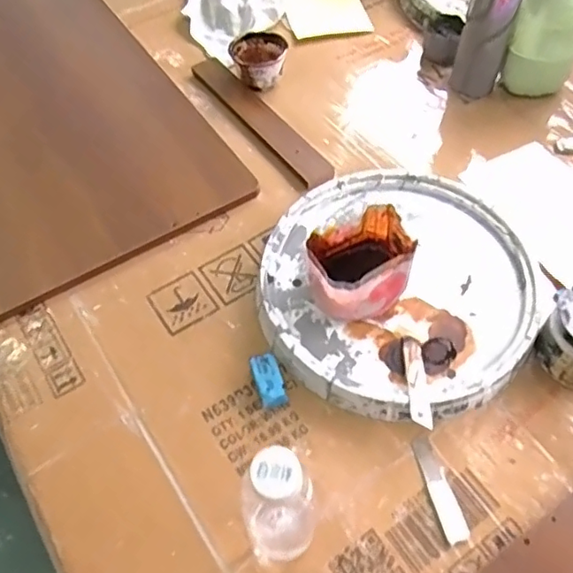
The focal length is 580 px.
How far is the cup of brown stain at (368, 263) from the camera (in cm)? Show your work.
Opposite edges: (373, 204), (373, 318)
Actual size across the view ≈ 11.7 cm
Apparent size = 318 − 204 = 114 px
Depth = focal length × actual size / apparent size = 580 × 11.7 / 114 = 59.5 cm
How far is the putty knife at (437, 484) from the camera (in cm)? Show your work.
Opposite edges: (419, 437), (461, 543)
Actual size across the view ≈ 10.4 cm
Apparent size = √((461 − 419)² + (543 − 437)²) = 114 px
Depth = focal length × actual size / apparent size = 580 × 10.4 / 114 = 52.9 cm
